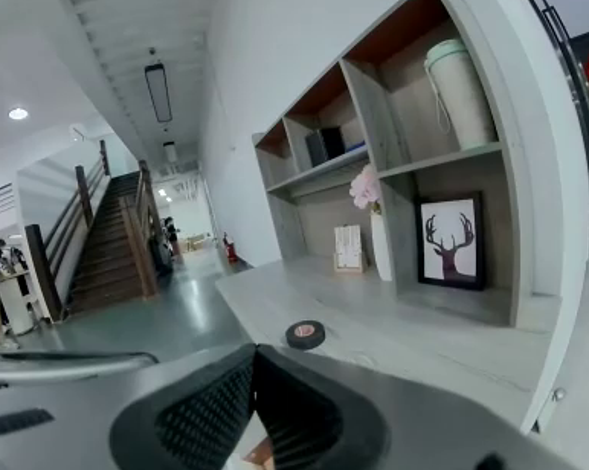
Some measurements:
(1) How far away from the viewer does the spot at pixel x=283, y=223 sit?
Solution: 1038 mm.
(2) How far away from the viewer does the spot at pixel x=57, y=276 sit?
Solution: 2078 mm.
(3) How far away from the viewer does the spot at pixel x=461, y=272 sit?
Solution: 452 mm.
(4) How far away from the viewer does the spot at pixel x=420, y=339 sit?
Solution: 345 mm.
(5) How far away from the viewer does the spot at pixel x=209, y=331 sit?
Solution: 1398 mm.
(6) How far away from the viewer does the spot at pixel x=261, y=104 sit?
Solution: 1181 mm.
